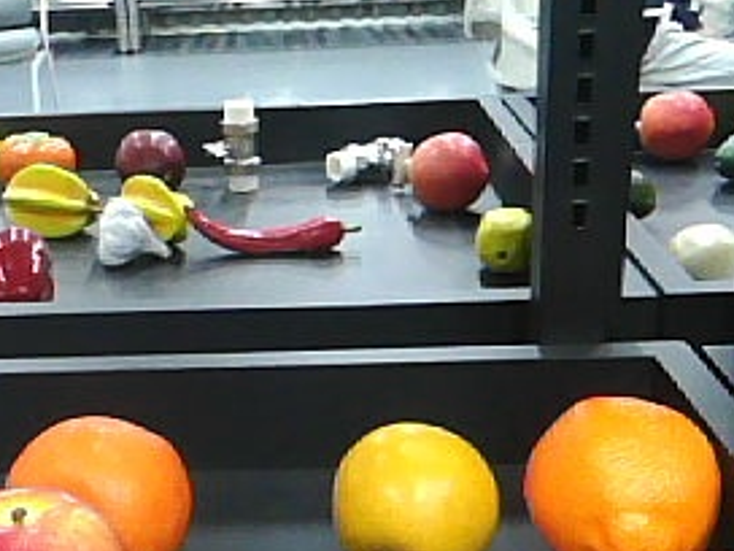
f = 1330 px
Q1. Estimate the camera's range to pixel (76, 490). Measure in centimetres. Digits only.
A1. 65.0

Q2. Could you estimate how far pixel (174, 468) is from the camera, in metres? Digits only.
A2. 0.686

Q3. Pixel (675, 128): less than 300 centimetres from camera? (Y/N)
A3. Y.

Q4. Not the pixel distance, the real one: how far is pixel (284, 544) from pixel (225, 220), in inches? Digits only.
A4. 26.7

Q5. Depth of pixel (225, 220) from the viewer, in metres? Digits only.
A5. 1.374

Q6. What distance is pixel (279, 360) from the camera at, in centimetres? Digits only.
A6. 82.1

